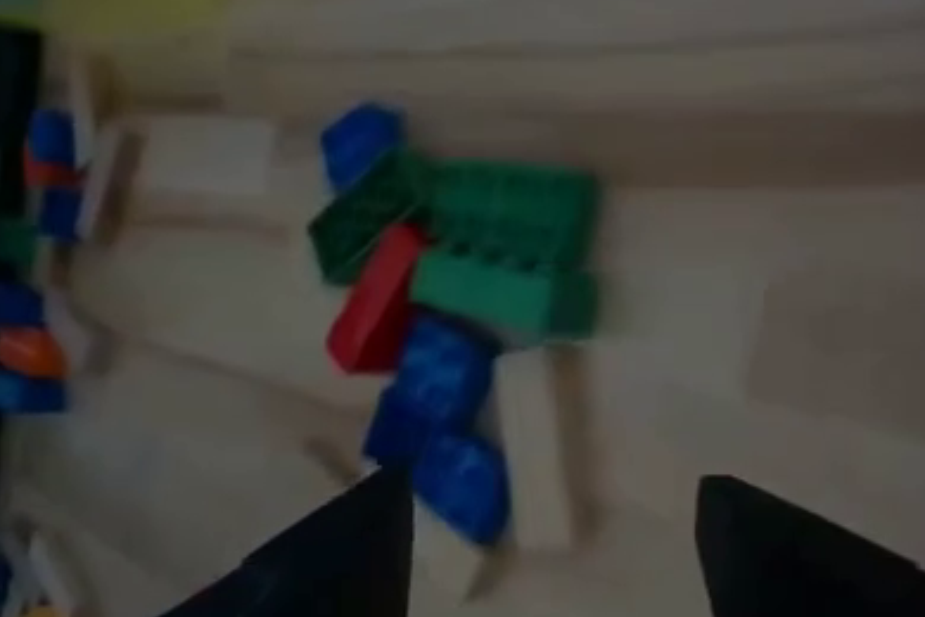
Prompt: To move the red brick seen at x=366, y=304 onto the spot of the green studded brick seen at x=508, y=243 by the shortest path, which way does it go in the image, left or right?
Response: right

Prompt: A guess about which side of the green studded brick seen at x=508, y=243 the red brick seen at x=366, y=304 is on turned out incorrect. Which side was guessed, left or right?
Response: right

